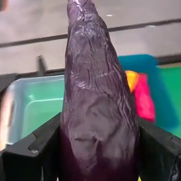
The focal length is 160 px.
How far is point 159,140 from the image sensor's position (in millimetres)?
69

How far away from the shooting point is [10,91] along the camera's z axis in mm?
417

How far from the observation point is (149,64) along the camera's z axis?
0.403 metres

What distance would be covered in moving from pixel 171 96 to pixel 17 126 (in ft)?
1.249

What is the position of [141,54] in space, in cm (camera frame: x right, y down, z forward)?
(12.3, -8.7, 41.0)

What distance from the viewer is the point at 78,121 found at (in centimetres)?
7.3

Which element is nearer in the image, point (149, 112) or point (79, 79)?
point (79, 79)

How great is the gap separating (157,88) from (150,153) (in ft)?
1.075

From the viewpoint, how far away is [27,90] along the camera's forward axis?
423 mm

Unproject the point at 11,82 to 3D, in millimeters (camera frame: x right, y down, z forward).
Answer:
(-218, -21, 429)

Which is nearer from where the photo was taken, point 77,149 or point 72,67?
point 77,149

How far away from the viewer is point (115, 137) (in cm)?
7.1

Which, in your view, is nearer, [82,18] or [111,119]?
[111,119]

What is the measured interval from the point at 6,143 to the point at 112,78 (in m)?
0.332

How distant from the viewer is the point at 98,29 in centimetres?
10.6

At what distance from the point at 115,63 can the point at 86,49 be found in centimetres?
1.8

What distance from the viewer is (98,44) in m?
0.097
